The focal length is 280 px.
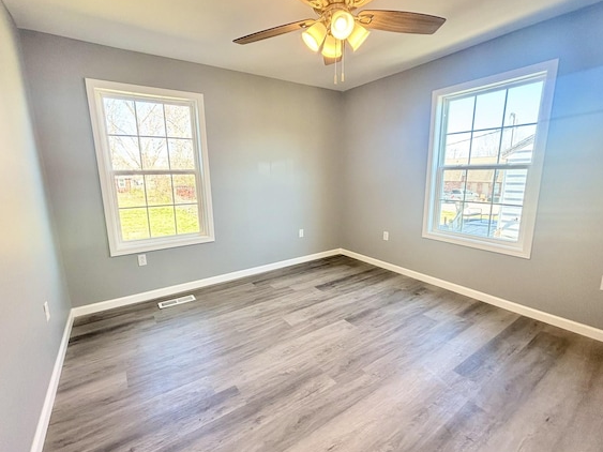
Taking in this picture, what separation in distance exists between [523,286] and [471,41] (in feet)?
7.58

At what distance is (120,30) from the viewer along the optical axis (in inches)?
88.8

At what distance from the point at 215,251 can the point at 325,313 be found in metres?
1.53

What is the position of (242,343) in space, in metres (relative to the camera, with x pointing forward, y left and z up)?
(2.23, 0.47, -0.94)

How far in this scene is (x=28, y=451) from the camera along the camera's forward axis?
1246 mm

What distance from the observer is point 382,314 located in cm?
264

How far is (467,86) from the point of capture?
2773mm

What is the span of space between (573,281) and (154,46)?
13.6 feet

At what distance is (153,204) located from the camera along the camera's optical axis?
296cm

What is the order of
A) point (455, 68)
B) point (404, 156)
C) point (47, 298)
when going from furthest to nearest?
point (404, 156), point (455, 68), point (47, 298)

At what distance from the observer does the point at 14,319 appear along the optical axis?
4.41 feet

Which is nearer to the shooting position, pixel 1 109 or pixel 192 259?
pixel 1 109

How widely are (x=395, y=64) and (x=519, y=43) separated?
1109 mm

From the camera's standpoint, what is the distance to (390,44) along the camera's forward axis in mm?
2569

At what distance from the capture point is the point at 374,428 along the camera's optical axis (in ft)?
4.85

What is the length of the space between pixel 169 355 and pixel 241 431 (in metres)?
0.93

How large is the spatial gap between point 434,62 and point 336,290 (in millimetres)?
2692

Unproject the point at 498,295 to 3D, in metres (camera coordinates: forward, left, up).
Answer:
(2.77, -1.94, -0.68)

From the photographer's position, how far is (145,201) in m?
2.92

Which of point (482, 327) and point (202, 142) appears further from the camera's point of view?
point (202, 142)

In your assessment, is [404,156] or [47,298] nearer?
[47,298]

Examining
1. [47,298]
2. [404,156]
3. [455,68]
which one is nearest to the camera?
[47,298]

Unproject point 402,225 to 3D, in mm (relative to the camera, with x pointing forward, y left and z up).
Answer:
(3580, -1285, 5)
